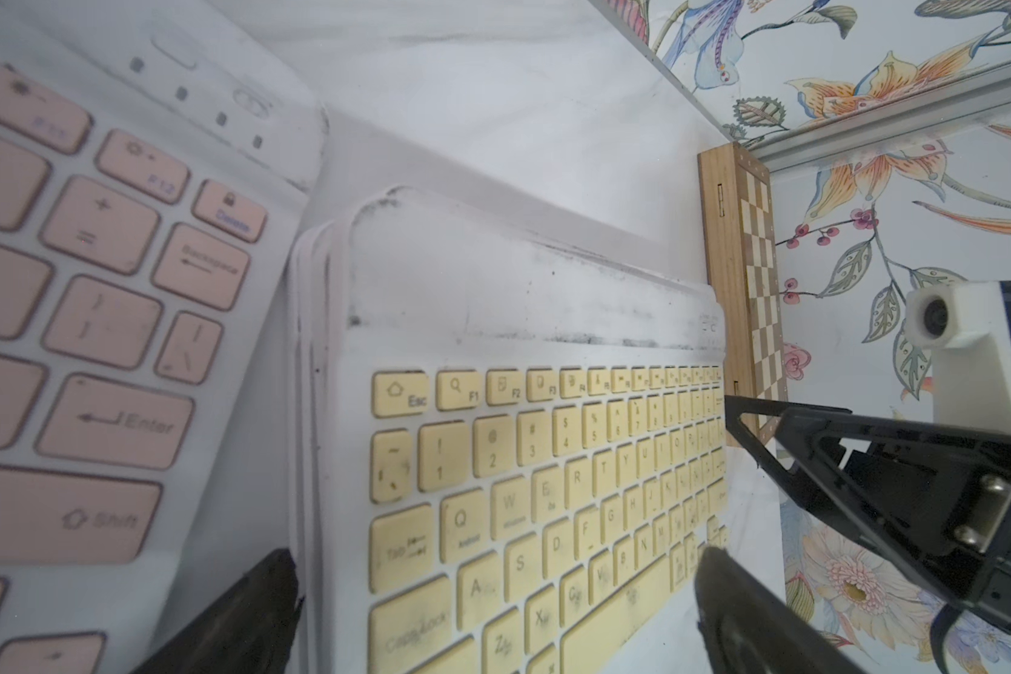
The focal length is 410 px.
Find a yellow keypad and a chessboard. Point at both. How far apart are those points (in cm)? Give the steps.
Yellow keypad: at (493, 430), depth ≈ 10.6 cm
Chessboard: at (736, 178), depth ≈ 33.5 cm
Difference across the image ≈ 24.6 cm
Depth difference = 33.5 - 10.6 = 22.9 cm
Straight-line distance = √(difference across the image² + depth difference²) = √(24.6² + 22.9²) = 33.6 cm
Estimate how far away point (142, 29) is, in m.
0.09
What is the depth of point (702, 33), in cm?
34.7
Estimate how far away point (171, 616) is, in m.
0.09
